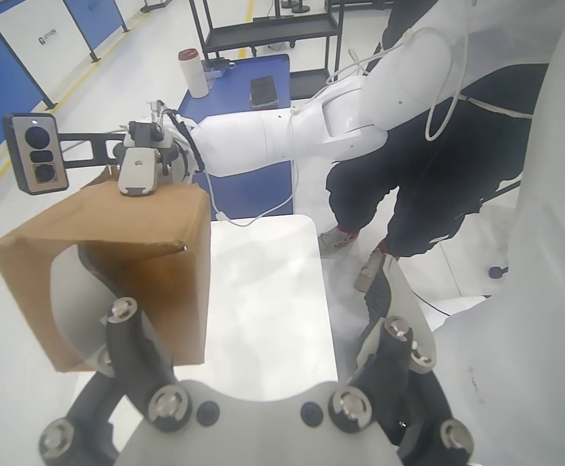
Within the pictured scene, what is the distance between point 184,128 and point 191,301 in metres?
0.248

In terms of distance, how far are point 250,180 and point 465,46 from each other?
0.643 metres

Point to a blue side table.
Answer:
(247, 97)

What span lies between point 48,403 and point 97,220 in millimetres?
1655

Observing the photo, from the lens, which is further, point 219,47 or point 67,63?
point 67,63

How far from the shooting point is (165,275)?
0.342 feet

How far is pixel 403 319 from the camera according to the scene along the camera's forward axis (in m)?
0.087

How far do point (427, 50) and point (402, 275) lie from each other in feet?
0.898

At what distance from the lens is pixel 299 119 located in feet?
1.214

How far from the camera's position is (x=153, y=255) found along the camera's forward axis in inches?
3.91

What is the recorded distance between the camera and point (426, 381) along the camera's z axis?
78 mm

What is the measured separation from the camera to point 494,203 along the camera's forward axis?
5.133ft

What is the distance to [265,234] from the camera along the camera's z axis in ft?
2.332

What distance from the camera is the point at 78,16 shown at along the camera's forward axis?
3149mm

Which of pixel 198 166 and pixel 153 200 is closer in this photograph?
pixel 153 200

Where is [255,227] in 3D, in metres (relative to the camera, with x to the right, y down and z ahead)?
(-0.079, -0.017, 0.728)

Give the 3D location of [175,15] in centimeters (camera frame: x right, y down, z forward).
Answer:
(-204.8, -420.7, 449.9)

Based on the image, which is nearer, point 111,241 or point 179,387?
point 179,387
